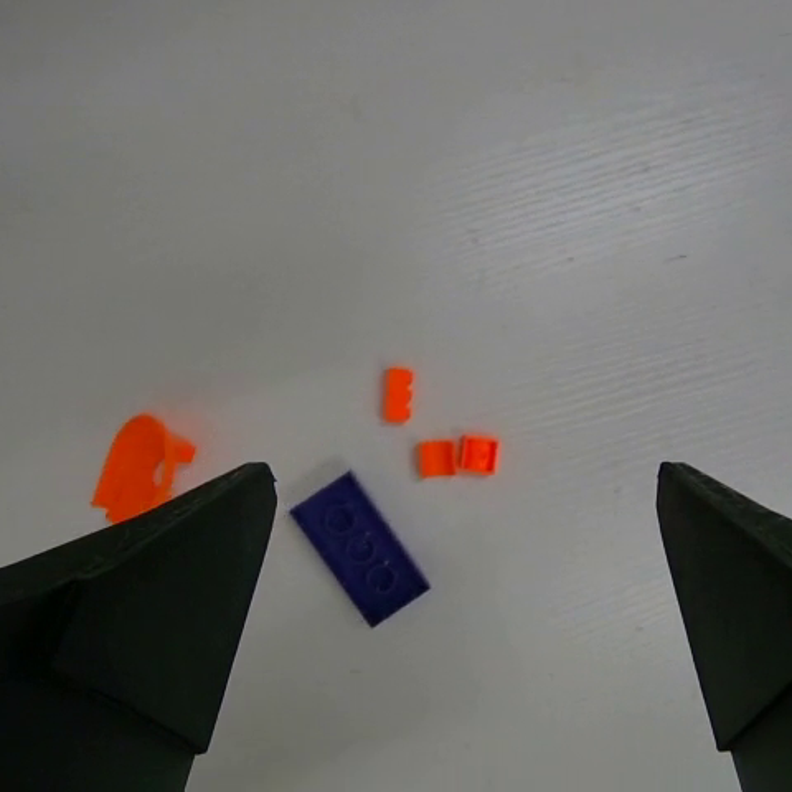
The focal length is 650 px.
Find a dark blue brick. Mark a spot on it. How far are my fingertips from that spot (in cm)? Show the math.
Where the fingertips would meet: pixel (461, 475), depth ≈ 14.9 cm
Dark blue brick: pixel (340, 520), depth ≈ 28.6 cm
Ahead = object depth - fingertip depth = 28.6 - 14.9 = 13.7 cm
Right of the fingertips ≈ -5.9 cm
Down from the fingertips ≈ 3.5 cm
Distance = √(ahead² + right² + down²) = √(13.7² + (-5.9)² + 3.5²) = 15.3 cm
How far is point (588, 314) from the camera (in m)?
0.303
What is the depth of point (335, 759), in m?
0.296
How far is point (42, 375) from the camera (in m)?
0.272
